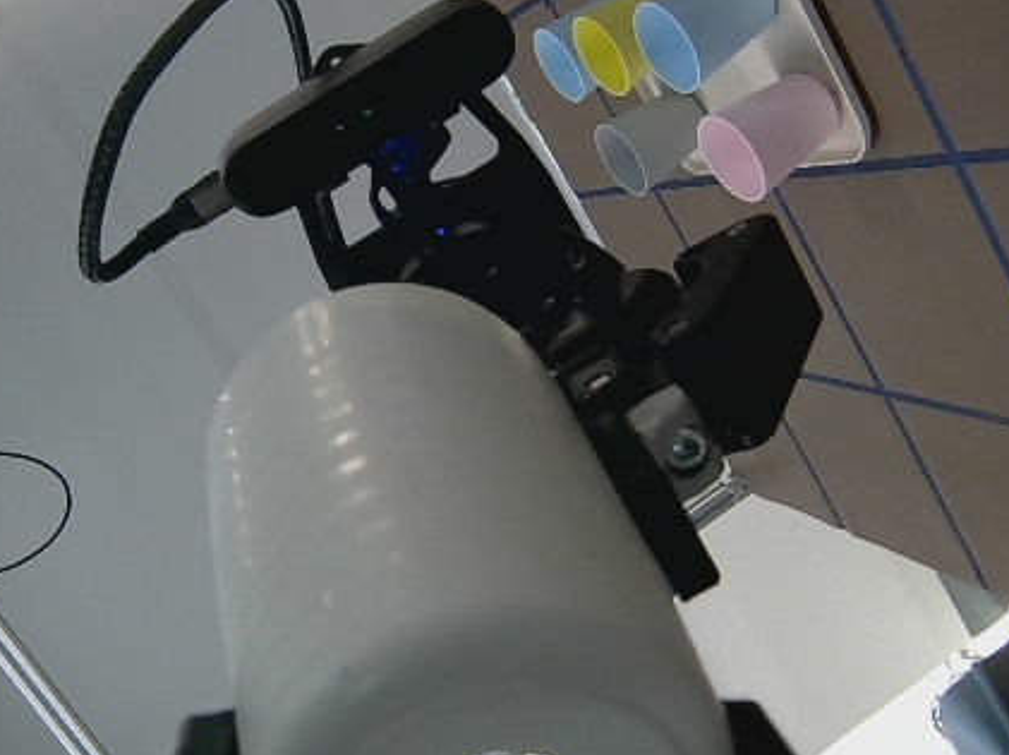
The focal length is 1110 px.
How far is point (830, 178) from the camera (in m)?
0.913
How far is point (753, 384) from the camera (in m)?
0.224
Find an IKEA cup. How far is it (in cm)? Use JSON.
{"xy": [760, 137], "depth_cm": 82.2}
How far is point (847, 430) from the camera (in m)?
1.165
